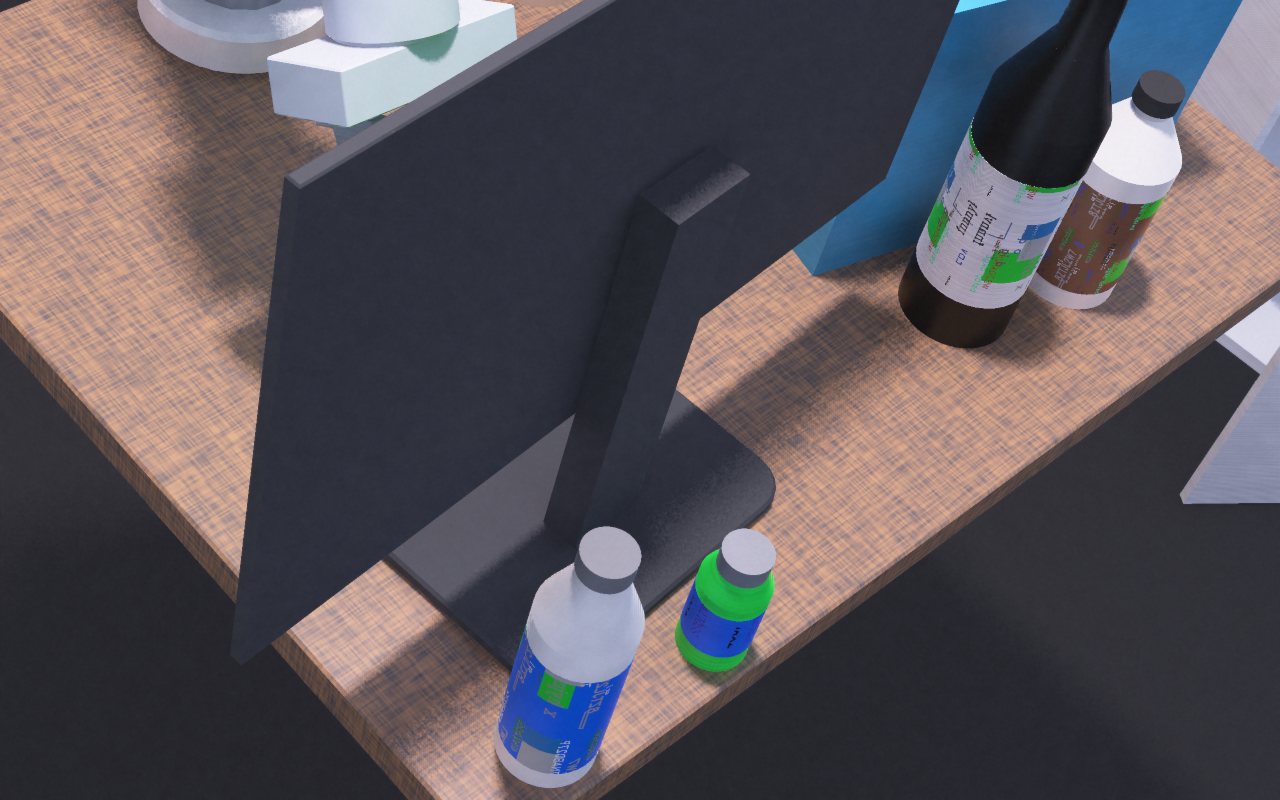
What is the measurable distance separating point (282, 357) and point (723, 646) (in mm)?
412

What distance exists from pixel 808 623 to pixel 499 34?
377 mm

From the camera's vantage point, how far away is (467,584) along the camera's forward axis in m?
1.191

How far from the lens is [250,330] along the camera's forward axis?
1285 mm

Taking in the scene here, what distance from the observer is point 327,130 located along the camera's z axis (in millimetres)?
1402

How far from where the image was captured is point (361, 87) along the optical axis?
1.110m

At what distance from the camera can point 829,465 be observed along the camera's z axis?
1312 mm

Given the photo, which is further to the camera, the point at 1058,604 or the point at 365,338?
the point at 1058,604

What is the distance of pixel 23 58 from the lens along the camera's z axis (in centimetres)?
138.6

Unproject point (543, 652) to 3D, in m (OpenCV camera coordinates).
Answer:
(-0.047, 0.123, 1.048)

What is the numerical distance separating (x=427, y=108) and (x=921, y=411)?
0.614 m

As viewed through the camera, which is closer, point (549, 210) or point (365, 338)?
point (365, 338)

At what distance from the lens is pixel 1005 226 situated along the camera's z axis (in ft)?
4.299

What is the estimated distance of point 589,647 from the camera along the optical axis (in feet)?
3.394

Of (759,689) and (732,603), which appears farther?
(759,689)

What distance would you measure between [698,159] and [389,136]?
0.910 ft

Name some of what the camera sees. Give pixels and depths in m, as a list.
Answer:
- monitor (550, 299): 1.025 m

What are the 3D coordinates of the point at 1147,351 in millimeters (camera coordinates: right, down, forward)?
(338, -32, 1431)
